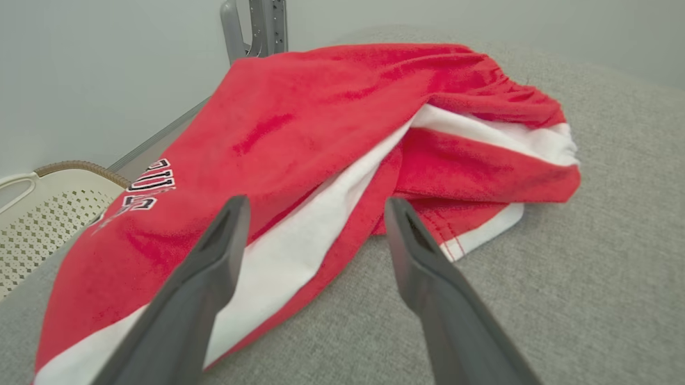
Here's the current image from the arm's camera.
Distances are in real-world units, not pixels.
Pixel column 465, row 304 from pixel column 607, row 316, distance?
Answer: ~11.5cm
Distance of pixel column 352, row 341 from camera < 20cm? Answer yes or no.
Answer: yes
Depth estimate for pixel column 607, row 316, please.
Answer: ~14.6cm
